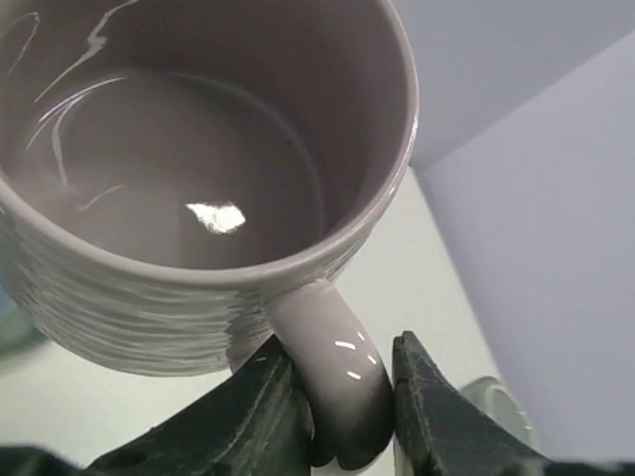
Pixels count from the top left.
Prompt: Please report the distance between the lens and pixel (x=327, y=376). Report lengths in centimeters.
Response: It's roughly 11.2 cm from the lens.

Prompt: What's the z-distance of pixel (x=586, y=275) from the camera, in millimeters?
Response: Approximately 857 mm.

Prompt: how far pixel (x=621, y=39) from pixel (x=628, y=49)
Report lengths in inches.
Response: Roughly 0.8 in.

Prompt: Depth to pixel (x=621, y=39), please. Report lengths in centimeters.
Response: That's 89.9 cm.

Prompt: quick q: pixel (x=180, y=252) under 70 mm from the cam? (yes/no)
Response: No

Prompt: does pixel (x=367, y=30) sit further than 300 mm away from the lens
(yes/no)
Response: No

